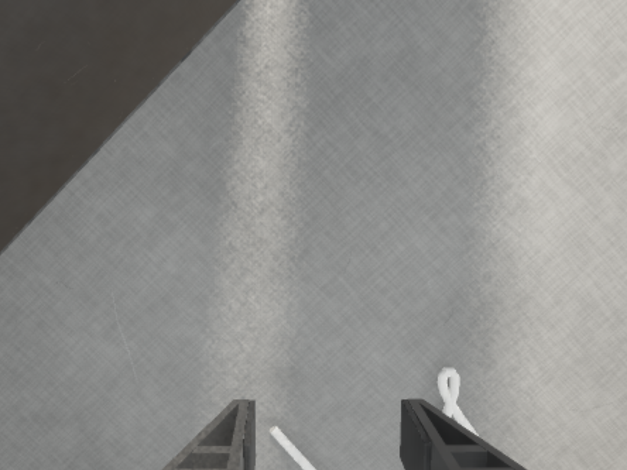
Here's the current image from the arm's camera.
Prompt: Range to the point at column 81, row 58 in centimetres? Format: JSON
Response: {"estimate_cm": 36.3}

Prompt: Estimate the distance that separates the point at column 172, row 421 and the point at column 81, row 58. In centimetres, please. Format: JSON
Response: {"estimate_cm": 29.6}

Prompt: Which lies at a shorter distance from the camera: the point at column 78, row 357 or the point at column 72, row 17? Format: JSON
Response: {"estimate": "point at column 78, row 357"}

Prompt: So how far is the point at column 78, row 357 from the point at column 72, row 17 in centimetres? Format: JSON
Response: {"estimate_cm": 23.7}

